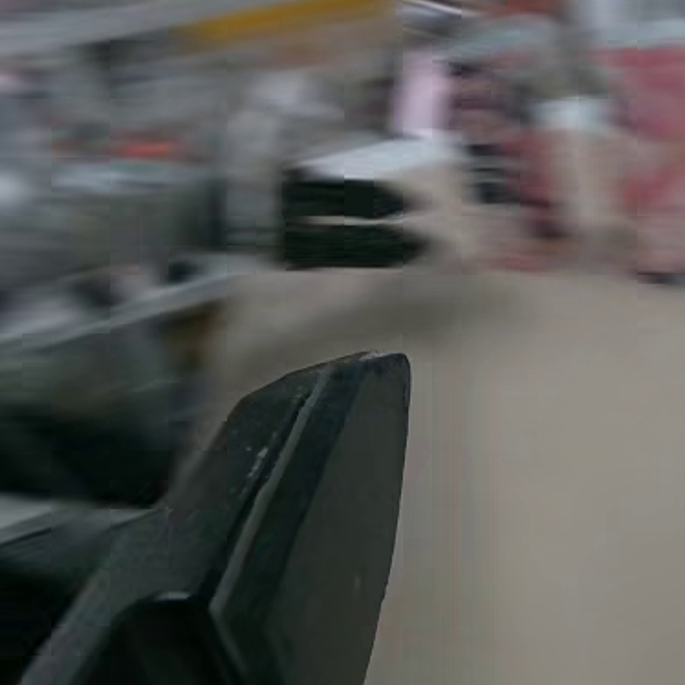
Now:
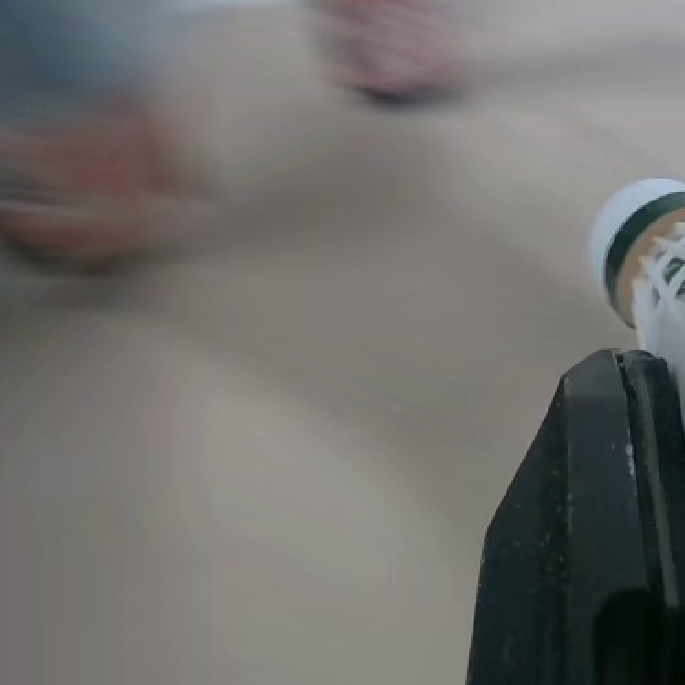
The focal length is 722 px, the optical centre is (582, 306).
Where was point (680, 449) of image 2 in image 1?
on the gripper
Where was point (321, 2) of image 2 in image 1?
[616, 210]
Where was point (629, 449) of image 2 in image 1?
on the gripper
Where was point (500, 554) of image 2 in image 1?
on the gripper
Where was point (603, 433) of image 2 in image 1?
on the gripper
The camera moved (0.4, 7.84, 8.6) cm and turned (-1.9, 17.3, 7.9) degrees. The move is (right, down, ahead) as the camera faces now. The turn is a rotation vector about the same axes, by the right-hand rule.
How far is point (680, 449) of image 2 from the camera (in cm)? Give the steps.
In image 1: it moves with the camera, so can't triangulate
Estimated depth ~ 6.9 cm
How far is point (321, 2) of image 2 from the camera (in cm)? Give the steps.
In image 1: (616, 210)
Lens distortion: small
Without the rotation = (616, 210) rotated by (1.9, -17.3, -7.9) degrees = (378, 193)
Shift in y = 193 - 2 = 191 px
Pixels from centre = 193 - 306 = -113 px
Depth = (focal length * move down - pixels from centre * move ahead) / shift = (722 * 7.84 - (-113) * 8.6) / 191 = (5660.48 - (-971.8)) / 191 = 6632.28 / 191 = 34.7 cm
